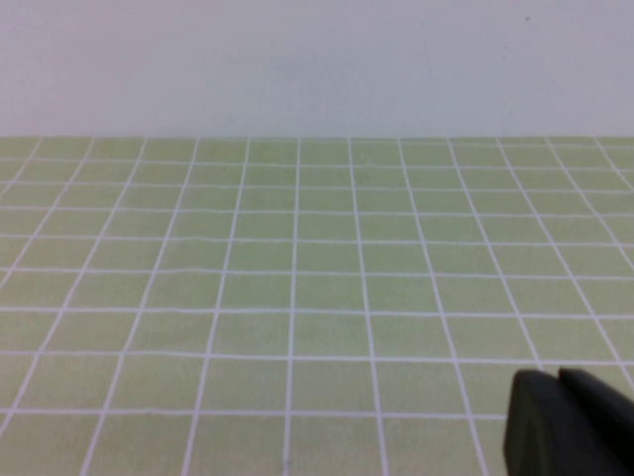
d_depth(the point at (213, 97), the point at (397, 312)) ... 192 millimeters
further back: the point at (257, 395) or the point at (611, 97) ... the point at (611, 97)
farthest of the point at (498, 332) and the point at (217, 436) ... the point at (498, 332)
